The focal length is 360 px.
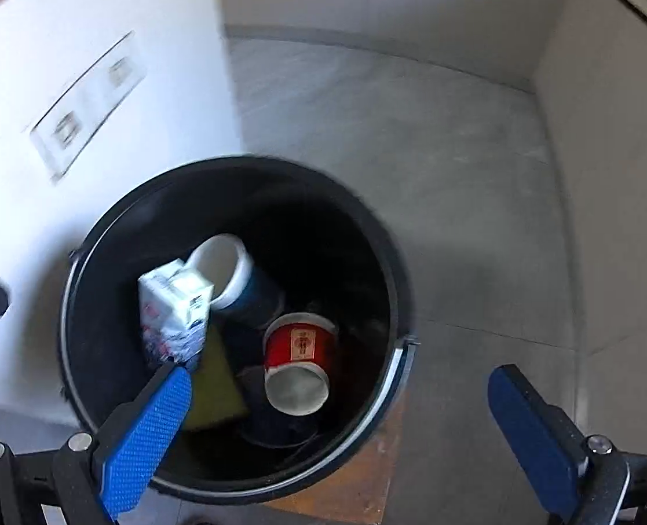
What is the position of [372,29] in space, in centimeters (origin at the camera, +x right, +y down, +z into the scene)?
(21.0, -106.2, 136.0)

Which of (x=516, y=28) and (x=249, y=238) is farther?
(x=516, y=28)

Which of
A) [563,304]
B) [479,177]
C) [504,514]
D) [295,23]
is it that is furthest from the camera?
[295,23]

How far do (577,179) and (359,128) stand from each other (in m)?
0.774

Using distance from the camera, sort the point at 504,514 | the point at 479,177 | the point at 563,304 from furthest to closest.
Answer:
the point at 479,177, the point at 563,304, the point at 504,514

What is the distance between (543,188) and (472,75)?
2.316ft

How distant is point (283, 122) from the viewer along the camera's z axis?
3.940 ft

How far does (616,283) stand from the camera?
66.3 centimetres

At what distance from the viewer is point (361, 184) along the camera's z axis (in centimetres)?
106.9

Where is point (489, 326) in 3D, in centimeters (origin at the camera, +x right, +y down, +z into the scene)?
(43.9, 16.9, 86.0)

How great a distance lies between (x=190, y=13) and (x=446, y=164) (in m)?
0.946

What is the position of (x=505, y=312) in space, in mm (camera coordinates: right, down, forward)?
(497, 138, 876)

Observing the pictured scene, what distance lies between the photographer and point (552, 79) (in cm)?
109.8

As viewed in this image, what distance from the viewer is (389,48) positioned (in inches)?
56.42

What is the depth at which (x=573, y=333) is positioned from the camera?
2.760ft

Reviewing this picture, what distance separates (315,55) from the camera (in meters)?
1.434

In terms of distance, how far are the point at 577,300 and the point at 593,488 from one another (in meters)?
1.050

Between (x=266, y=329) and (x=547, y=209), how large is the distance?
3.687 ft

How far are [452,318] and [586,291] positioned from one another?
0.418 metres

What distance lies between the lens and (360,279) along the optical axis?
258 mm

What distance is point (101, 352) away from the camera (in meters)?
0.222

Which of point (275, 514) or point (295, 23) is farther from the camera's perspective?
point (295, 23)

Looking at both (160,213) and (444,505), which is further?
(444,505)
